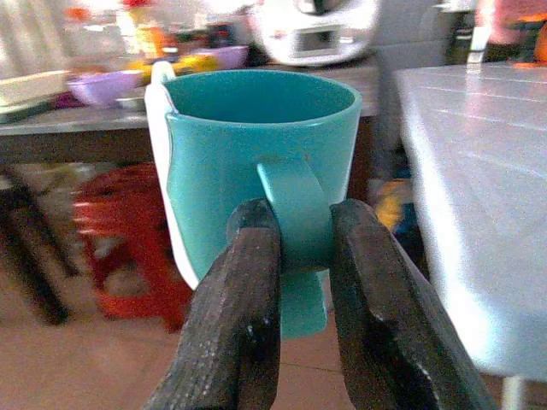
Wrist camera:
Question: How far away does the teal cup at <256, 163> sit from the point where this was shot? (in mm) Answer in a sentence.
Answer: The range from the camera to the teal cup at <256, 163> is 103 mm.

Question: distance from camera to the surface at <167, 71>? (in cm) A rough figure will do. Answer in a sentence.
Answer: The distance from the camera to the surface at <167, 71> is 16 cm.

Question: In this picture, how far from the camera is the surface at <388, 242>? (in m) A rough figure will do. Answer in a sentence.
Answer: Relative to the camera, the surface at <388, 242> sits at a depth of 0.07 m.

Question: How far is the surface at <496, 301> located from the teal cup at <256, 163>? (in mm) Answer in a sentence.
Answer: From the surface at <496, 301> to the teal cup at <256, 163> it is 139 mm.

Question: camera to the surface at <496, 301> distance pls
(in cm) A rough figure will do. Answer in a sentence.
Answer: The estimated depth of the surface at <496, 301> from the camera is 16 cm.

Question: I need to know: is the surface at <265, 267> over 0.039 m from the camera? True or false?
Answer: true

